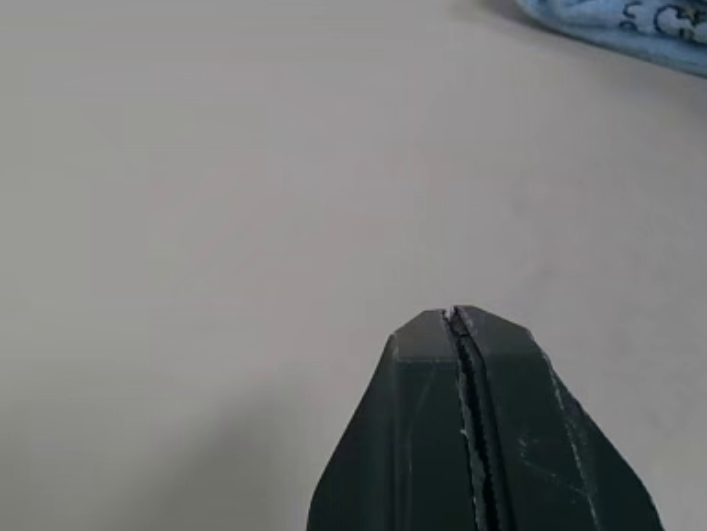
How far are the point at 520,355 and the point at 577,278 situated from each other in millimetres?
159

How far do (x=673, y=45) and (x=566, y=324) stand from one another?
9.40 inches

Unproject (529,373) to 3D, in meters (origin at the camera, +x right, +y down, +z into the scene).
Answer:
(0.018, 0.011, 0.074)

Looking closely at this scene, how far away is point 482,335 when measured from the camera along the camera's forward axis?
0.272 feet

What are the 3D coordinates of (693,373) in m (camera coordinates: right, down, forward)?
(0.096, 0.031, 0.200)

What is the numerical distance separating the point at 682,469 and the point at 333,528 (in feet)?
0.465

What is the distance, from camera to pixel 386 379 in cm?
7.6

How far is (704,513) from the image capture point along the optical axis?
16.5cm

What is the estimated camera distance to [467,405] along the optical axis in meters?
0.071

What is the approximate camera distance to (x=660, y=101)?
0.357 m

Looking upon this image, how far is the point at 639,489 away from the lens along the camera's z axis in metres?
0.064

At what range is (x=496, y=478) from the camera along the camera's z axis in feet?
0.209

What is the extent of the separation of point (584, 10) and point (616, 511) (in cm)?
36.6

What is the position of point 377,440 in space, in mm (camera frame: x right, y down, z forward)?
(2, 17, 69)

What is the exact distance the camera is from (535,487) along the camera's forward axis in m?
0.062

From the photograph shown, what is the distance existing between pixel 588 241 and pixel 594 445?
187 millimetres

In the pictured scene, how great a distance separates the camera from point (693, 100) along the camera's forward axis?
0.364 meters
